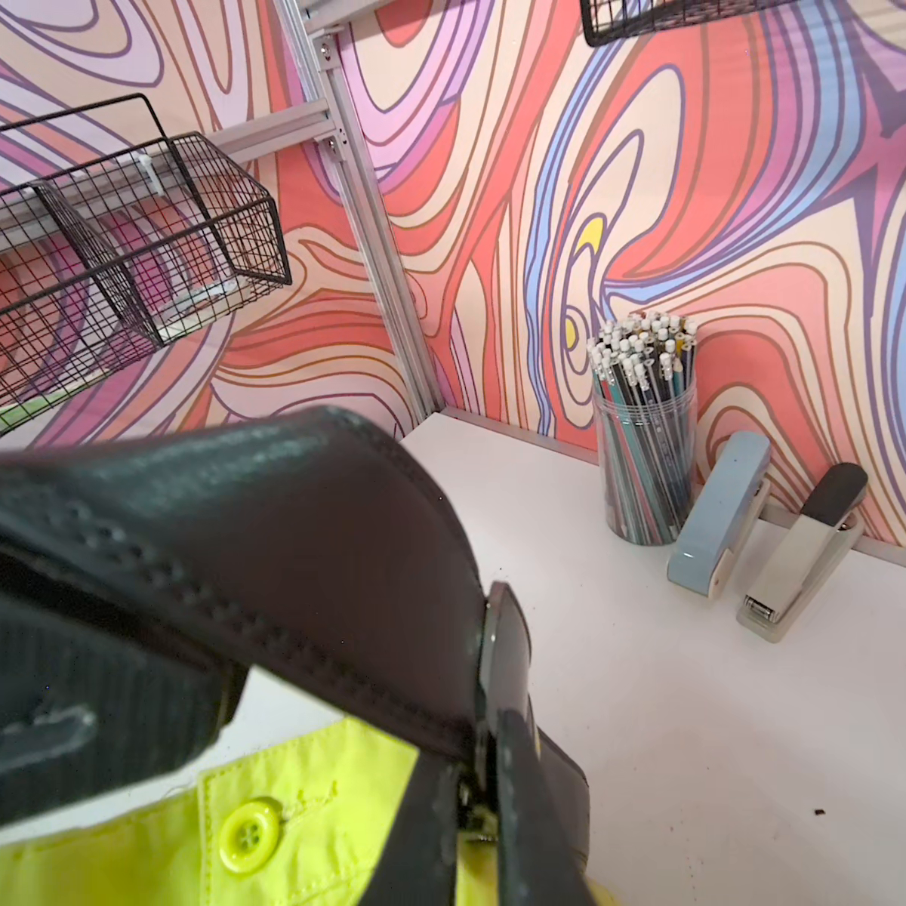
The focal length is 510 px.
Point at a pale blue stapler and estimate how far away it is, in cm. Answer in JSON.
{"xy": [734, 492], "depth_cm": 43.8}
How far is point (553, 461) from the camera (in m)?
0.612
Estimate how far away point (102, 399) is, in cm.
50.2
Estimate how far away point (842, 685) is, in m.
0.361
